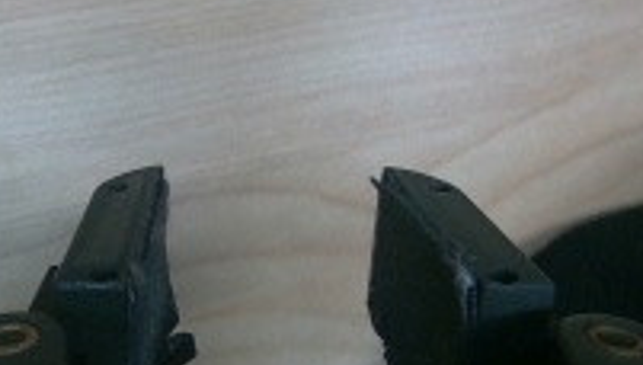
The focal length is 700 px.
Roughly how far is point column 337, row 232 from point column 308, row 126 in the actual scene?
2.5 cm
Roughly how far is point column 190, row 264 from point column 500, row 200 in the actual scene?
7.3 cm
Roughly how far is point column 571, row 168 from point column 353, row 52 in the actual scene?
5.8 cm
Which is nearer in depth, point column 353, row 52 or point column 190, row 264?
point column 190, row 264
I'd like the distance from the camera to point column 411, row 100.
16.9 cm
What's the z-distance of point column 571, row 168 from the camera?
17.5 cm
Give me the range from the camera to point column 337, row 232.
15.5 cm
